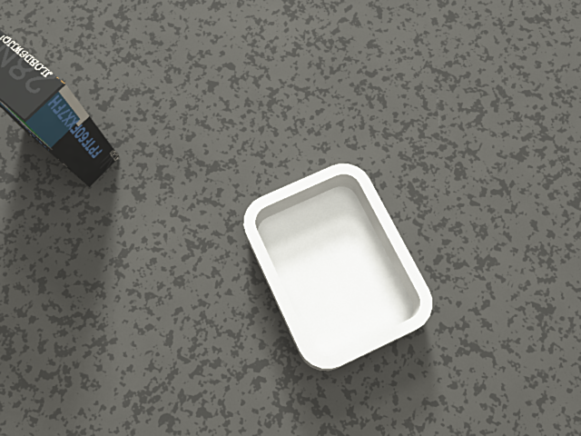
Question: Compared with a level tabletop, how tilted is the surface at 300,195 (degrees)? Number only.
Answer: 89

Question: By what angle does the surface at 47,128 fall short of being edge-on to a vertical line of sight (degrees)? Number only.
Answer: 0

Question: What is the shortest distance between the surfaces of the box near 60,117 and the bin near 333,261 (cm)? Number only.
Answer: 8.5

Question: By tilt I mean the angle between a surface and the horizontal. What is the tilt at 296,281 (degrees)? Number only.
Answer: 0

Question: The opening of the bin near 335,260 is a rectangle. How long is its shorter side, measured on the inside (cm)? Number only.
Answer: 5.8

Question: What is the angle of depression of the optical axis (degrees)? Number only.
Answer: 73

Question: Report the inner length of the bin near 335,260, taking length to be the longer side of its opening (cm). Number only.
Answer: 8.1

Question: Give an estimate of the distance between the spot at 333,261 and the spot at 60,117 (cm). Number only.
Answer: 15.0

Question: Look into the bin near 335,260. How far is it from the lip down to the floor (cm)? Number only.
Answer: 1.9

